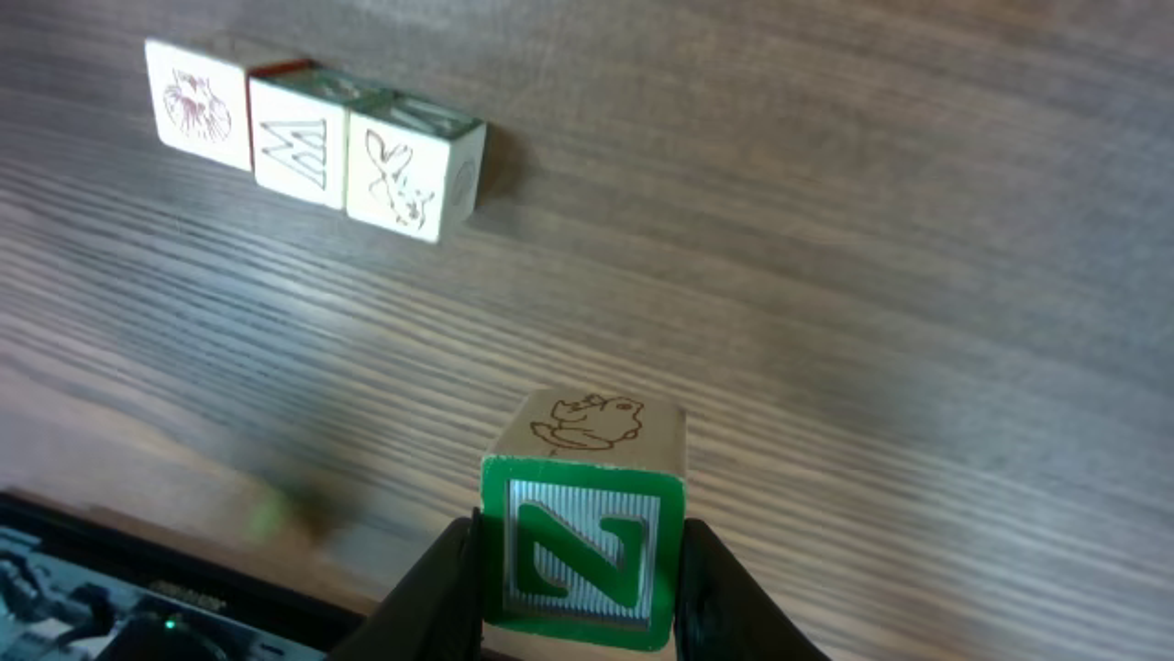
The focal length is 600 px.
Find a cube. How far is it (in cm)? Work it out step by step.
Pixel: (584, 459)
Endpoints: (482, 508), (681, 526)
Apparent size = sqrt((681 - 482)**2 + (526 - 508)**2) = 200 px
Real size ~ 2.9 cm
Depth = focal length * real size / apparent size = 600 * 2.9 / 200 = 8.7 cm
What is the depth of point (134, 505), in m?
0.33
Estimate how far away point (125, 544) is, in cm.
34.3
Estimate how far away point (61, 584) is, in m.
0.34
